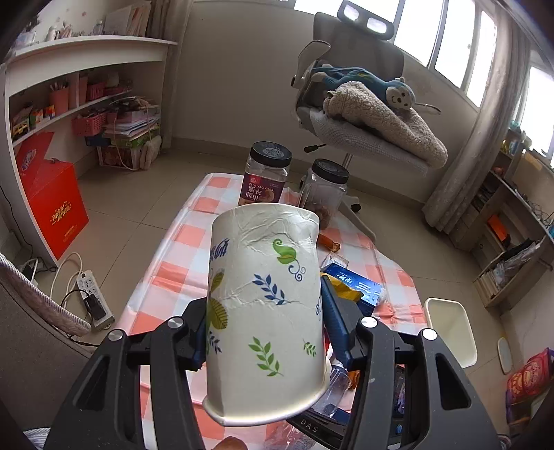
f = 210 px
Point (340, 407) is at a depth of 23.4 cm.
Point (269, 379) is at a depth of 6.3 cm.
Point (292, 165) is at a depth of 138.6 cm.
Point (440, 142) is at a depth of 59.9 cm.
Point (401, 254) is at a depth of 101.8 cm.
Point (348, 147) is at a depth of 53.0 cm.
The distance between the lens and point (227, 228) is 9.5 cm.
